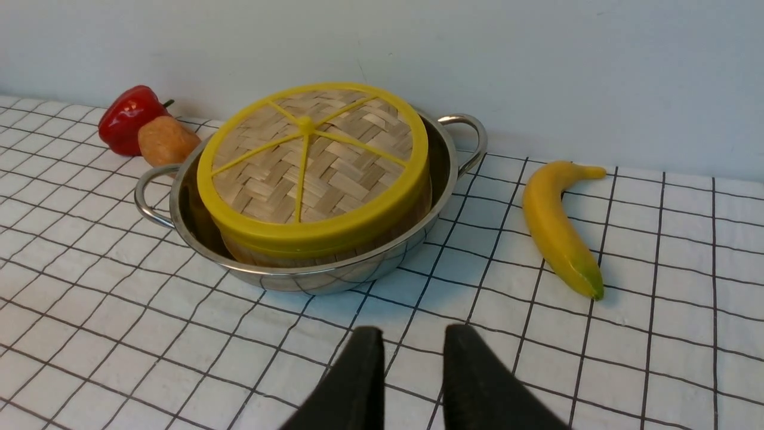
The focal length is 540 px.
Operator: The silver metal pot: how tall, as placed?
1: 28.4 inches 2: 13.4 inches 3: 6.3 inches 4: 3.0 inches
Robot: 4
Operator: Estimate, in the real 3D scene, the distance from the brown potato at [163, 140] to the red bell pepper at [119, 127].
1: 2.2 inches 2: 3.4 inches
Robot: 2
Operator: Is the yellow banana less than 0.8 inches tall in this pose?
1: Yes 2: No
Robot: 2
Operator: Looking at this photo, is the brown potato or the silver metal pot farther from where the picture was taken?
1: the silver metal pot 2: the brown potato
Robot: 2
